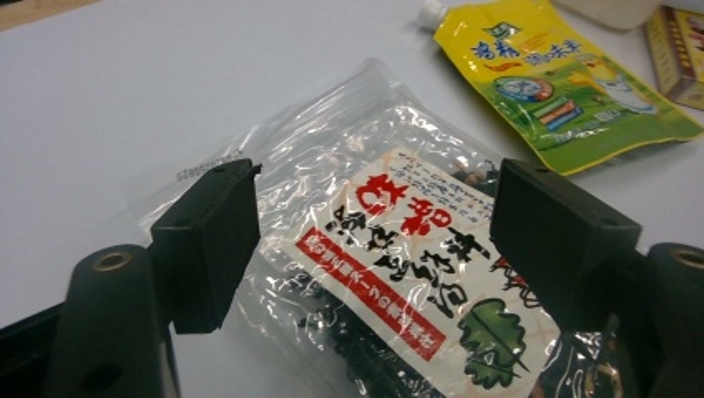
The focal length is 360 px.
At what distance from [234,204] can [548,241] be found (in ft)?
0.254

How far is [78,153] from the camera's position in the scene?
211 millimetres

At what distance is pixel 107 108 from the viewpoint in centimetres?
23.4

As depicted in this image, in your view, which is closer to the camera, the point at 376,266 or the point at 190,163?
the point at 376,266

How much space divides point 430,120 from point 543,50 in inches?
5.36

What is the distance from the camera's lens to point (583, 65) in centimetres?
28.4

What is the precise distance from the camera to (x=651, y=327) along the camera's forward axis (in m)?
0.064

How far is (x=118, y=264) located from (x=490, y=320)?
13.7 cm

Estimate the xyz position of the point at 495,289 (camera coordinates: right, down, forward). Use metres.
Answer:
(0.064, 0.040, 0.160)

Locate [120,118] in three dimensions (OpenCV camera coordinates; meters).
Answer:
(-0.149, -0.052, 0.230)

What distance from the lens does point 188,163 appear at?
0.215 metres

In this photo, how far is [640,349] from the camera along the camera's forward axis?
0.066 meters

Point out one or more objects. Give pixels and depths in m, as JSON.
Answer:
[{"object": "bag", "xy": [391, 241], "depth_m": 0.172}]

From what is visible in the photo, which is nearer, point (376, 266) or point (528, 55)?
point (376, 266)

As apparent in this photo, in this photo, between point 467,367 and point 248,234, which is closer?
point 248,234

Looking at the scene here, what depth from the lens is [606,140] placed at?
0.755 ft

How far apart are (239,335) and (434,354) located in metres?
0.086

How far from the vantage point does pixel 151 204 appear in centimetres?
19.7
